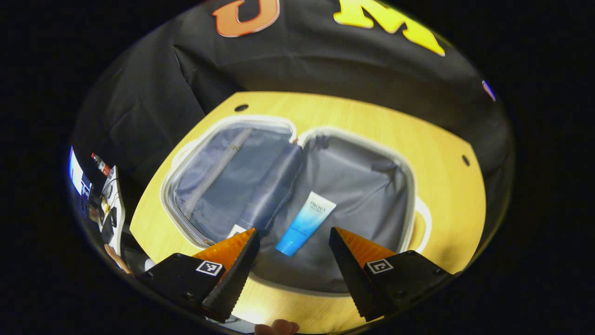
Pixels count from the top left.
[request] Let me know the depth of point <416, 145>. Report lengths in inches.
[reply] 12.4 inches
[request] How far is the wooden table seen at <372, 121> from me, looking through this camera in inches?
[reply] 14.7 inches
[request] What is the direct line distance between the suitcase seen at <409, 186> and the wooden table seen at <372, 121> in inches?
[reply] 10.4 inches
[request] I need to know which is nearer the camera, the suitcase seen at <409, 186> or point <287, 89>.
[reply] the suitcase seen at <409, 186>
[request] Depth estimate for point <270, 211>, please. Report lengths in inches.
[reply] 7.1 inches
